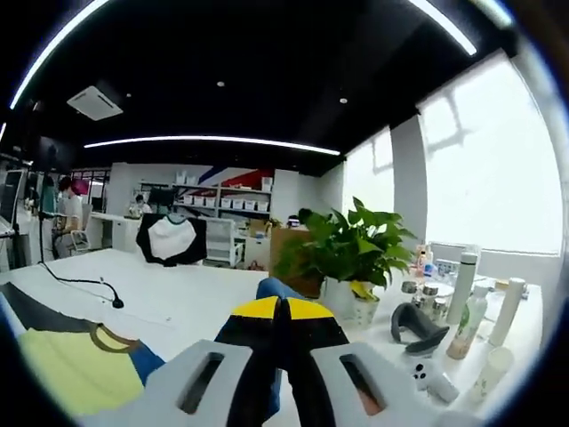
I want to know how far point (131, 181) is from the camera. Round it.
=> Approximately 4.7m.
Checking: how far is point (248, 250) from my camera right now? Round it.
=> Approximately 2.7m.
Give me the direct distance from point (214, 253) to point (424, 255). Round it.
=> Approximately 2.1m.
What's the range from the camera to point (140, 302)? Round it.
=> Approximately 0.4m.
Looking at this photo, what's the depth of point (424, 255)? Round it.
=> Approximately 0.9m.
